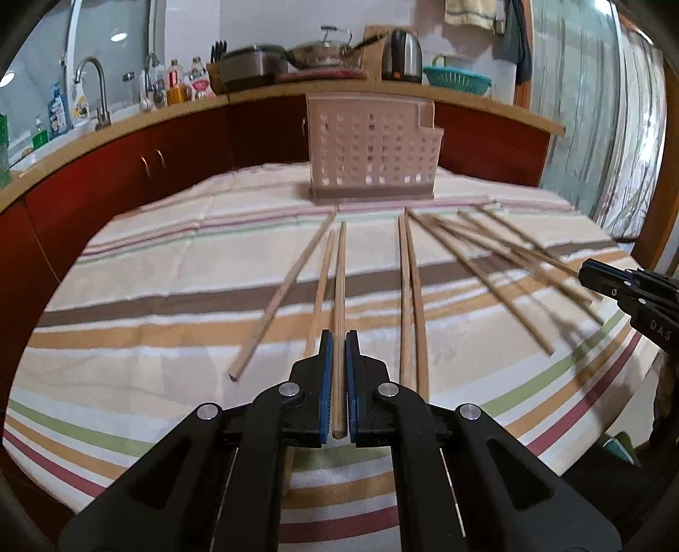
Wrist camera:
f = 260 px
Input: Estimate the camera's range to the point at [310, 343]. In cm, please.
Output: 17.3 centimeters
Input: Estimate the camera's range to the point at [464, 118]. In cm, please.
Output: 58.0 centimeters
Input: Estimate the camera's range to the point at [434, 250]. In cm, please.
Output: 26.3 centimeters
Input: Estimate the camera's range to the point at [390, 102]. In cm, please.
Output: 26.3 centimeters
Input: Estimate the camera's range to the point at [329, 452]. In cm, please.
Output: 11.7 centimeters
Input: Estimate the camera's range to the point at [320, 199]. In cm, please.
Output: 34.4 centimeters
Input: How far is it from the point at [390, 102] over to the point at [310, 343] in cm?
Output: 28.1 centimeters
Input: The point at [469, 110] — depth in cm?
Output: 56.0 centimeters
